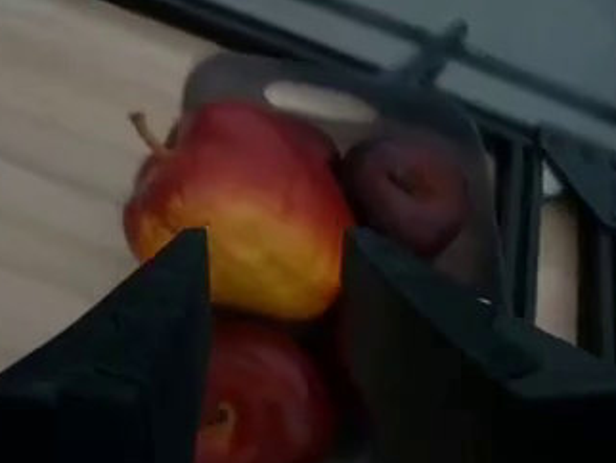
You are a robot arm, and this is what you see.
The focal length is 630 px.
**Question:** How far off is the red-yellow apple seen at (236, 211) from the hand's fingertips?
A: 55 mm B: 97 mm C: 31 mm
**Answer:** B

**Question:** The dark-red apple seen at (408, 188) — how far ahead of the fingertips along the approach axis?
A: 153 mm B: 393 mm C: 631 mm D: 245 mm
**Answer:** A

**Question:** hmm, the dark-red apple seen at (408, 188)... left of my hand or right?
A: left B: right
**Answer:** B

**Question:** fingertips to the red apple seen at (245, 408), forward component along the gripper's pointing direction only?
A: 32 mm B: 260 mm C: 64 mm D: 129 mm
**Answer:** C

**Question:** To point the jaws dead-on at the red apple seen at (245, 408), how much should they move horizontally and vertically in the gripper frame?
A: left: 3 mm and down: 96 mm B: left: 3 mm and up: 96 mm
**Answer:** A

